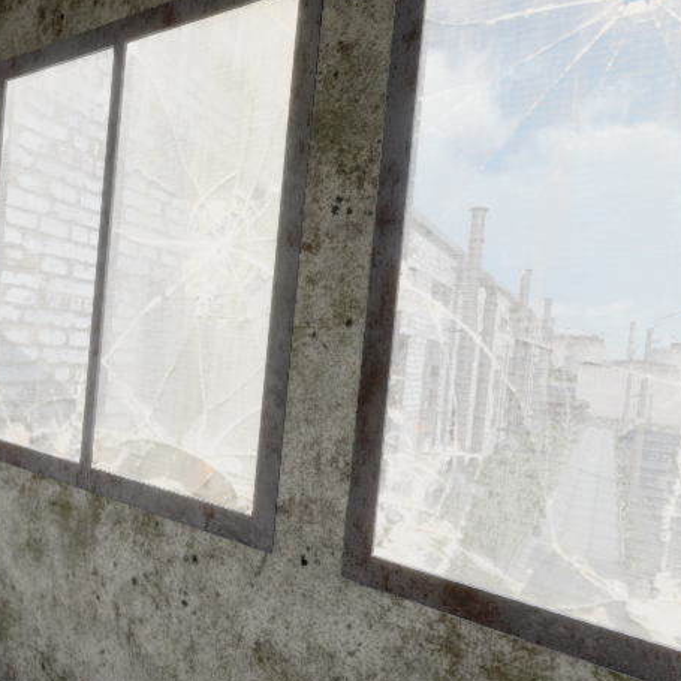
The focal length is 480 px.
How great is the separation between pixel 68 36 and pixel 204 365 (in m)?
82.2

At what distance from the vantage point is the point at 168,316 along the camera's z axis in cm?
3007

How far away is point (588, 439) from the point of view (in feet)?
145

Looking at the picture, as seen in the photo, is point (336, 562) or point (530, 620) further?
point (336, 562)

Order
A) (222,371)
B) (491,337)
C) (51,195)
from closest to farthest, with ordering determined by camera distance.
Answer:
1. (51,195)
2. (491,337)
3. (222,371)

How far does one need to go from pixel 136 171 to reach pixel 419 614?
27.3ft

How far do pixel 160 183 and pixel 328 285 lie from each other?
18271 mm

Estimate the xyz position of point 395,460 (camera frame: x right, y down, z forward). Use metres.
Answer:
(2.20, 4.68, 18.21)

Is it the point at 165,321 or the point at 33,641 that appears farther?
the point at 165,321

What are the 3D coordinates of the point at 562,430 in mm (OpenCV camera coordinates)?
(22723, 9258, 47203)

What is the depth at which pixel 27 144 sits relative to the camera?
6.55 meters

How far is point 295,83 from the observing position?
4.19 feet

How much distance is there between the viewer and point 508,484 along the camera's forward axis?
23.7 metres

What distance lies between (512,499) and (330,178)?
23201mm

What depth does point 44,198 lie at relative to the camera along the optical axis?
6745 millimetres

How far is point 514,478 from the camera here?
25.7 m

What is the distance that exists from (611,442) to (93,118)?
48385 mm

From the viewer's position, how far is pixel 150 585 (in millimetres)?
1425

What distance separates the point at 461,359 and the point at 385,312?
2075cm

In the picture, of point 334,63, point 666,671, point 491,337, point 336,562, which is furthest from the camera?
point 491,337

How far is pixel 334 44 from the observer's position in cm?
122

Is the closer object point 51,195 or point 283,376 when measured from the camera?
point 283,376

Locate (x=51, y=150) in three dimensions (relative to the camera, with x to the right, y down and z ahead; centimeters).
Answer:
(-384, -252, 680)
